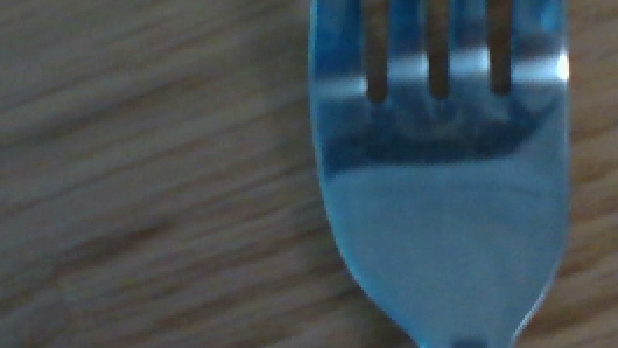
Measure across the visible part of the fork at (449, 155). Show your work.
Physical span ≈ 2.7 cm
Edge pixels: (314, 158), (566, 153)
Apparent span = sqrt((566 - 314)^2 + (158 - 153)^2) = 252 px
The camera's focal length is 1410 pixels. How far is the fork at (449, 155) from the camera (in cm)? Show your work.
Depth = focal length * physical span / apparent span = 1410 * 2.7 / 252 = 15.1 cm
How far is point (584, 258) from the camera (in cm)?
15.5
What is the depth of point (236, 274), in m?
0.156
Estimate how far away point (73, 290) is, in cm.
15.7
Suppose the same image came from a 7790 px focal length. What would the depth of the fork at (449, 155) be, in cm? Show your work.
Depth = focal length * physical span / apparent span = 7790 * 2.7 / 252 = 83.5 cm
